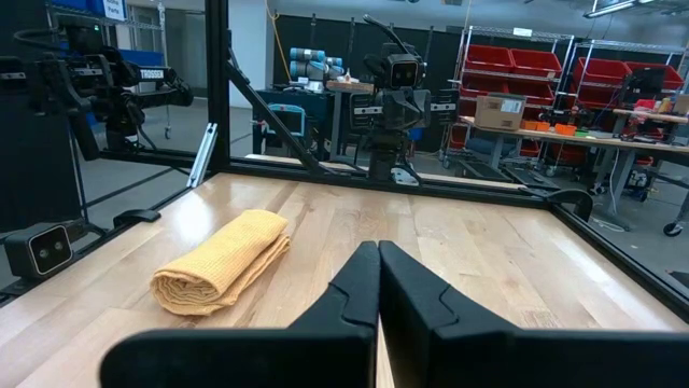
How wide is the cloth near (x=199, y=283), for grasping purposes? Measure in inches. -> 2.7in
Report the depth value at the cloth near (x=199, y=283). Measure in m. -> 0.345m
